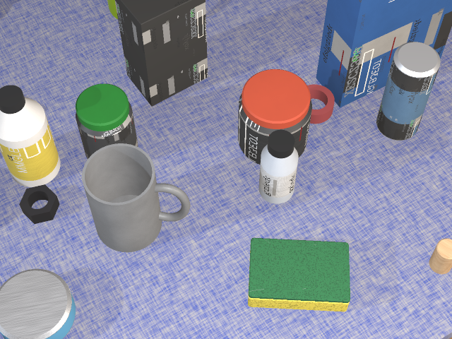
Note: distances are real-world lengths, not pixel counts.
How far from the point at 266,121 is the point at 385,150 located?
18.2 centimetres

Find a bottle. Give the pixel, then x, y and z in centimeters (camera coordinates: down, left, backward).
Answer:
(26, 139), at (-3.4, 22.3, -89.2)

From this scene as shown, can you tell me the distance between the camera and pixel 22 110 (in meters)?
0.880

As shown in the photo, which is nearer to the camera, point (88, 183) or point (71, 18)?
point (88, 183)

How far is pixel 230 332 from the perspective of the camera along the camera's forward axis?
2.867 ft

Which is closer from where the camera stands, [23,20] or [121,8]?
[121,8]

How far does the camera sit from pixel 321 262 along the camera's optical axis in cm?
88.4

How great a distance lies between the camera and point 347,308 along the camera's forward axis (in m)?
0.889

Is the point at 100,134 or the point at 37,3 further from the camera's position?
the point at 37,3

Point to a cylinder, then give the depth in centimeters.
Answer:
[442, 257], 87.9 centimeters

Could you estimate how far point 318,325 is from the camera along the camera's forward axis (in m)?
0.878

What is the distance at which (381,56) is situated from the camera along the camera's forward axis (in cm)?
98.8

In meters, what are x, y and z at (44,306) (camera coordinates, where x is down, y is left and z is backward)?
(0.147, 0.194, -0.853)

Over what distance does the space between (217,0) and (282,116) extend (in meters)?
0.300

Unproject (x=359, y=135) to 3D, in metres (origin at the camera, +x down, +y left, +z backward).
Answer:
(-0.044, -0.170, -1.015)

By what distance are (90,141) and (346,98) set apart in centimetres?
33.2

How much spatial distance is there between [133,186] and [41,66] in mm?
247

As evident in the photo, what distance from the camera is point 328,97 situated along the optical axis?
1023 mm

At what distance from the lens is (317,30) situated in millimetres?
1110
